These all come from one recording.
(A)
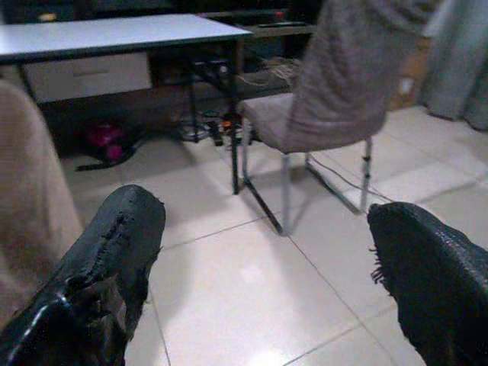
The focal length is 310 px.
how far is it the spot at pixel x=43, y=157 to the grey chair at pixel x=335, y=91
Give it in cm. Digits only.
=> 73.3
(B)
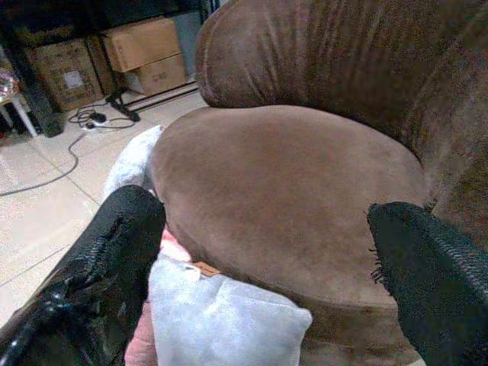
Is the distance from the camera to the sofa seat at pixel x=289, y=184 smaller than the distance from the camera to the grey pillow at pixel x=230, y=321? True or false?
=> False.
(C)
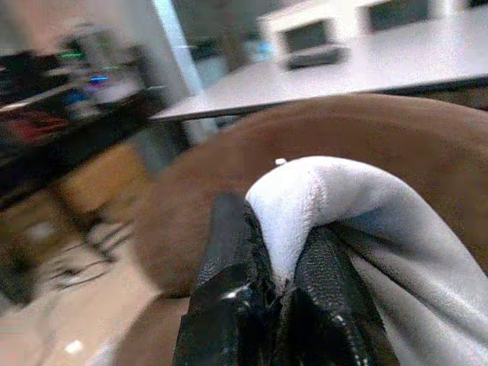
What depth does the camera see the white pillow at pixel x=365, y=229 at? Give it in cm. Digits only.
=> 8.9
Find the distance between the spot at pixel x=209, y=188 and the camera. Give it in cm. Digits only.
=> 72.0
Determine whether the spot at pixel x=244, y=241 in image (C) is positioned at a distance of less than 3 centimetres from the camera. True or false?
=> False.
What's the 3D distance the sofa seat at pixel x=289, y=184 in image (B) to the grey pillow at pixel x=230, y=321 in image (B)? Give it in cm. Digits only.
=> 24.7
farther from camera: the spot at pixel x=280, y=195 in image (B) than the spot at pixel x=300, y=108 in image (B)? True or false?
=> False.
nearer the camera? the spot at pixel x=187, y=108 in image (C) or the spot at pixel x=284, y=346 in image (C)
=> spot at pixel x=284, y=346 in image (C)
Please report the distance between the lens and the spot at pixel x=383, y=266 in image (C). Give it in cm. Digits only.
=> 8.9
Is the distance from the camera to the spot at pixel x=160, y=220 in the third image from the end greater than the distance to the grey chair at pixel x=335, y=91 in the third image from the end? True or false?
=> False.
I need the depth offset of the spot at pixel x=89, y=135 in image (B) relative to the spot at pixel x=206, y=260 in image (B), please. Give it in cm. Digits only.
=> 123.1
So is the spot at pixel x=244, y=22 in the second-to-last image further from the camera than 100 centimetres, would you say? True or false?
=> False.
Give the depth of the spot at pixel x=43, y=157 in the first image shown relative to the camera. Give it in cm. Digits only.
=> 56.7
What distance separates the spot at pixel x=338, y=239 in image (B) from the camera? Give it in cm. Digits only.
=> 45.5
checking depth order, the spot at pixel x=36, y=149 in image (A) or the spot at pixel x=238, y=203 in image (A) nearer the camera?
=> spot at pixel x=36, y=149 in image (A)
